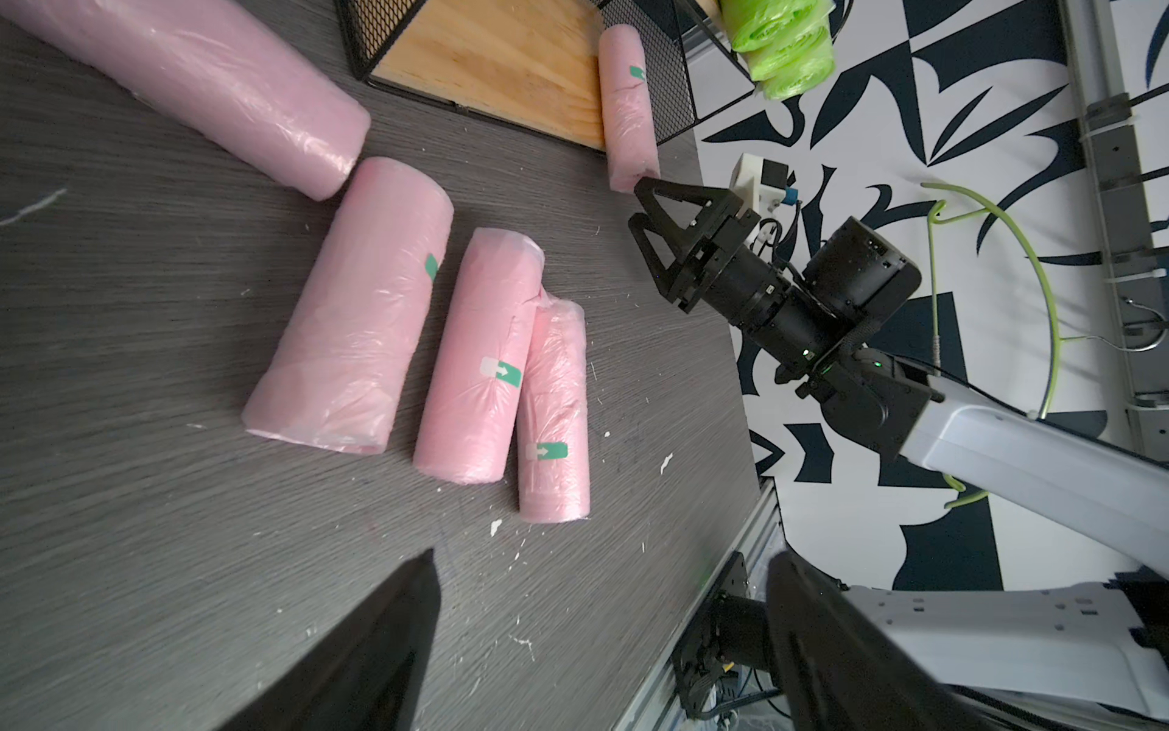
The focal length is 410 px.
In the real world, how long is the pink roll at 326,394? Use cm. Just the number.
13
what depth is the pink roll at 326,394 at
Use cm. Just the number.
16
